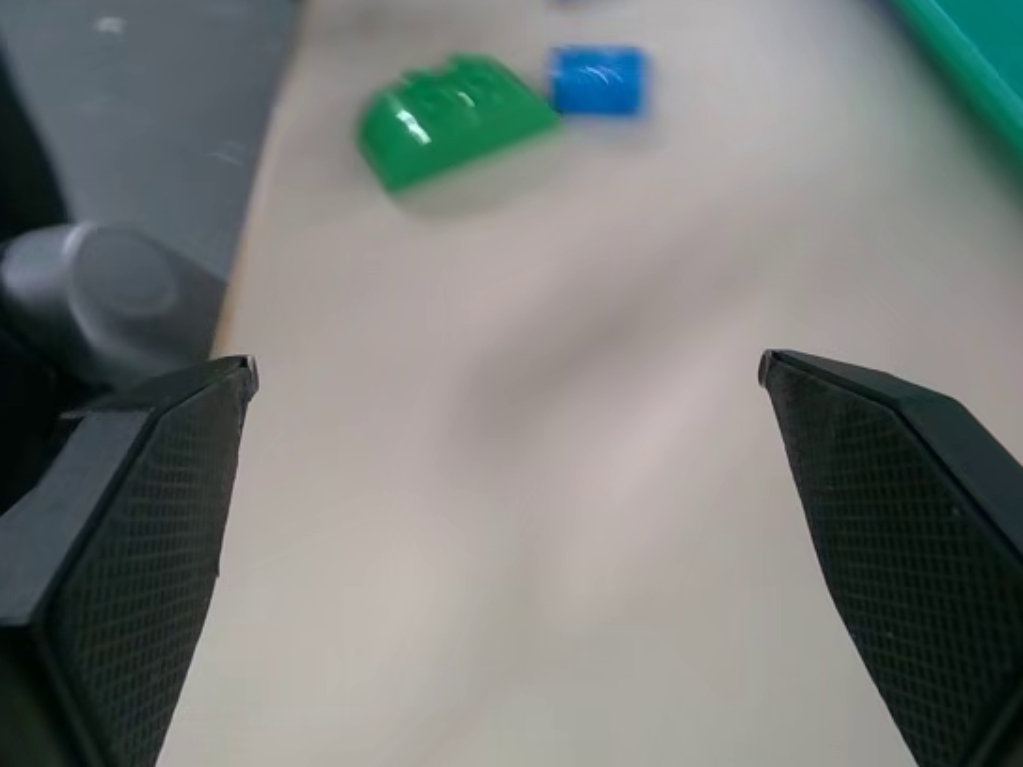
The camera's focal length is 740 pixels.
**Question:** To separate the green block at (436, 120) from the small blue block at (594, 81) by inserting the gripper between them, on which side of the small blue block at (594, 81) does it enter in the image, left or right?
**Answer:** left

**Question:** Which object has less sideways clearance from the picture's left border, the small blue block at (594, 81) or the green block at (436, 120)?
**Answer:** the green block

